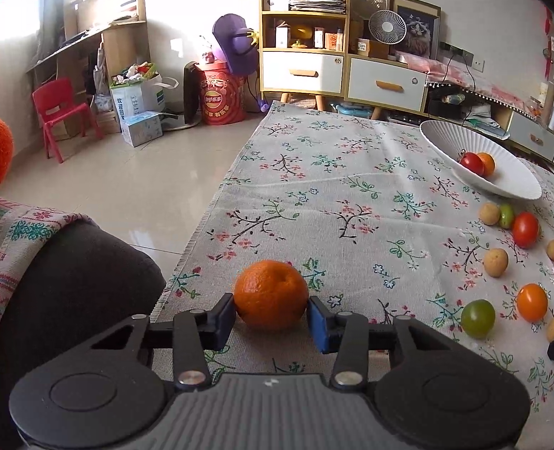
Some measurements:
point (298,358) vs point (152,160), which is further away Point (152,160)
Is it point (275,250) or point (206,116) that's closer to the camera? Point (275,250)
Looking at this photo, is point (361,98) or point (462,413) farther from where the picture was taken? Point (361,98)
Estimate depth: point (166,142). 120.2 cm
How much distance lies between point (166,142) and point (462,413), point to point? 138.4 cm
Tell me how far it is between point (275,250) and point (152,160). 108.2 cm
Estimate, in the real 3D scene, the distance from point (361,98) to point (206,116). 80.0 cm
